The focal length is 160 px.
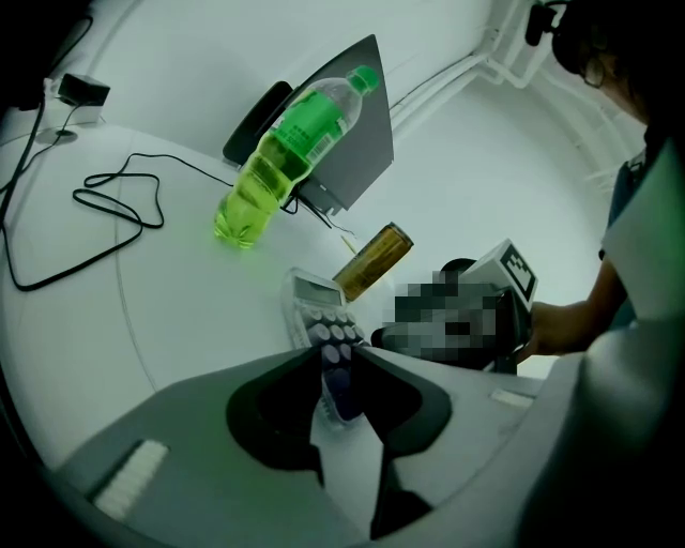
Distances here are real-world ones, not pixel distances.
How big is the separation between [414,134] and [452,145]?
0.29 m

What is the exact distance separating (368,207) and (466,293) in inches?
43.19

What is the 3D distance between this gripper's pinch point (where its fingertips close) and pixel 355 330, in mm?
51

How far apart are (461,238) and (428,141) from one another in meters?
0.74

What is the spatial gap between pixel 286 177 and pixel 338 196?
576mm

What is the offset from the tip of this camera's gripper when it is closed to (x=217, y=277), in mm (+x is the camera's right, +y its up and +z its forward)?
(-114, 48, 10)

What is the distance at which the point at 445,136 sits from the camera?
84.3 cm

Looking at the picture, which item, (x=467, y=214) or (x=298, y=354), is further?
(x=467, y=214)

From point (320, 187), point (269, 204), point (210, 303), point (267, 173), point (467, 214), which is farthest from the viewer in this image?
point (467, 214)

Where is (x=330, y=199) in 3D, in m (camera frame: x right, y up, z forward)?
(-0.056, 0.392, 0.828)

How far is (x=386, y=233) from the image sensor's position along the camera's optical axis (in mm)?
233

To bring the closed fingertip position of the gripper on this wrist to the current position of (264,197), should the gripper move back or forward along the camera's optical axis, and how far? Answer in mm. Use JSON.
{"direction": "forward", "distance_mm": 35}

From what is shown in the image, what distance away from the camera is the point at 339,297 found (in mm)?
203

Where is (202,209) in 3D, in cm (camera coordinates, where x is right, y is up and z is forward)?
(-17.3, 7.9, 15.9)

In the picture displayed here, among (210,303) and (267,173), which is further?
(267,173)

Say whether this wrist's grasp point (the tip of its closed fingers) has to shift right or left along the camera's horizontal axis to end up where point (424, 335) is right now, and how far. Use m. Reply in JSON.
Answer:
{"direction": "right", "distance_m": 0.061}

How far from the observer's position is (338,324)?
151mm

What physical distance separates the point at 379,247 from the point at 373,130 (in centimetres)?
48.9

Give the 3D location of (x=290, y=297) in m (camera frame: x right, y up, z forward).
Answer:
(-0.046, -0.024, 0.145)

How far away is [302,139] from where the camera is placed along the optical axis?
11.6 centimetres

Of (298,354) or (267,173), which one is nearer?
(298,354)

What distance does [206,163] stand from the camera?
24.9 cm

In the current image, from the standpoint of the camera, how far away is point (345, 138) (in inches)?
15.88

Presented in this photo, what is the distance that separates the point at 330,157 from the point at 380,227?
2.522 ft

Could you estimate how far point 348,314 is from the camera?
17.4 cm

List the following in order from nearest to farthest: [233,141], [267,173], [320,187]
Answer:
1. [267,173]
2. [233,141]
3. [320,187]

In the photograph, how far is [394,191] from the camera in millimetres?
1048
